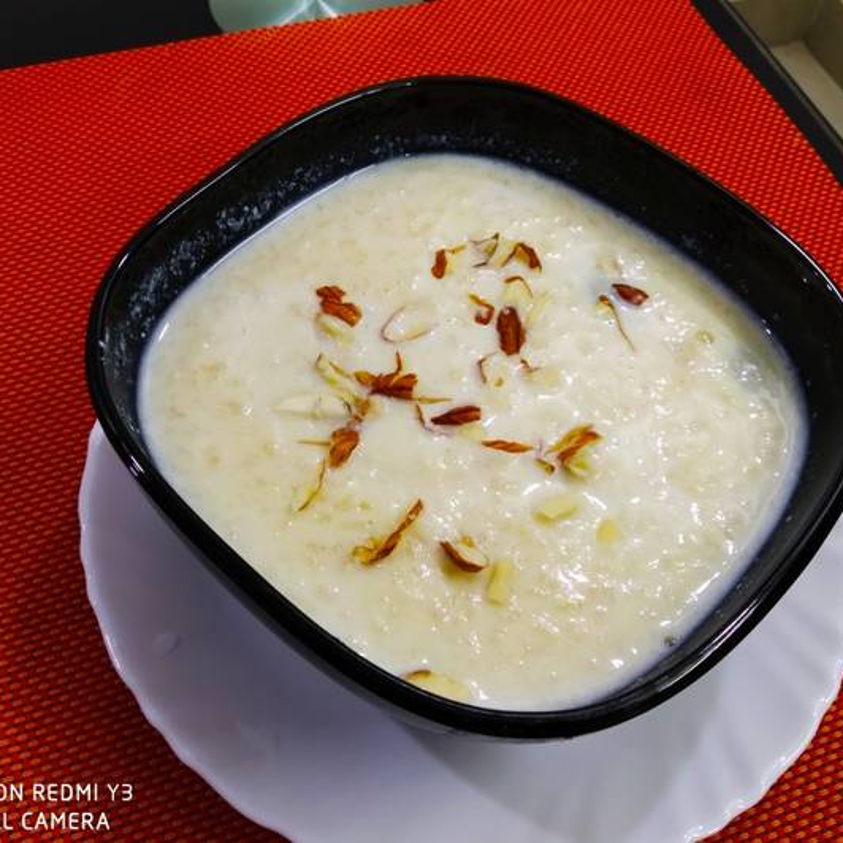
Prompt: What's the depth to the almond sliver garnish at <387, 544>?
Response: 256 millimetres

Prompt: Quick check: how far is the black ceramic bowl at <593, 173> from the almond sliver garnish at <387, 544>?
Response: 90 millimetres

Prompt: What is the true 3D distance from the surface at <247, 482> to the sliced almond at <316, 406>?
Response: 18 millimetres

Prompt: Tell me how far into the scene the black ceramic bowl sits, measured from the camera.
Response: 302 millimetres

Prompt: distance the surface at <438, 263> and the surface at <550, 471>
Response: 49 millimetres

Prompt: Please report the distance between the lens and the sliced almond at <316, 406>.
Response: 270 millimetres

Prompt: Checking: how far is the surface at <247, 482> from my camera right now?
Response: 264 millimetres

